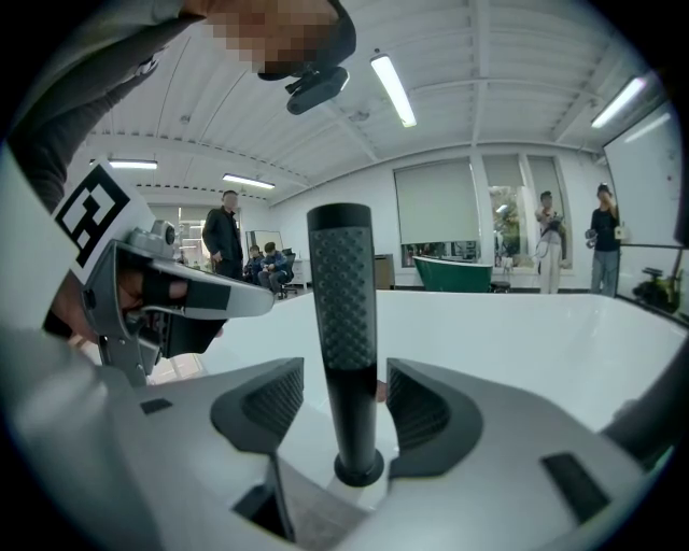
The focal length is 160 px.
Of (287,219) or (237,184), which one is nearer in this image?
(237,184)

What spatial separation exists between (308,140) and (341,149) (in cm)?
67.1

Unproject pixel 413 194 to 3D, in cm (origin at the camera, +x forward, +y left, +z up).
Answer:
(280.5, -129.7, 162.1)

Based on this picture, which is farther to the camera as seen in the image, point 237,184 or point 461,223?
point 237,184

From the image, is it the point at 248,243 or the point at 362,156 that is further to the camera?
the point at 248,243

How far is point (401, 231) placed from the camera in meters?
3.058

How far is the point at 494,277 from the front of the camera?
89.15 inches

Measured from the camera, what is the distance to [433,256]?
2.884 metres

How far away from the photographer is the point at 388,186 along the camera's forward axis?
2.963 meters

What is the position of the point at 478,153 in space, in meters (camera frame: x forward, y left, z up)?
(2.004, -2.376, 2.253)

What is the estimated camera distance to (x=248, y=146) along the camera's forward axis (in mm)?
2036

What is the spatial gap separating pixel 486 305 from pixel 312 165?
3798mm

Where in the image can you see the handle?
[342, 313]

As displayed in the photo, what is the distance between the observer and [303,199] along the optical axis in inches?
155.18

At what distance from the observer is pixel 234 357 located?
0.306 metres

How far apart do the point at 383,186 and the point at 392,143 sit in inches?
33.37

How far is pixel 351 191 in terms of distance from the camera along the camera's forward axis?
3311 mm

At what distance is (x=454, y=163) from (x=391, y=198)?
142.1 cm
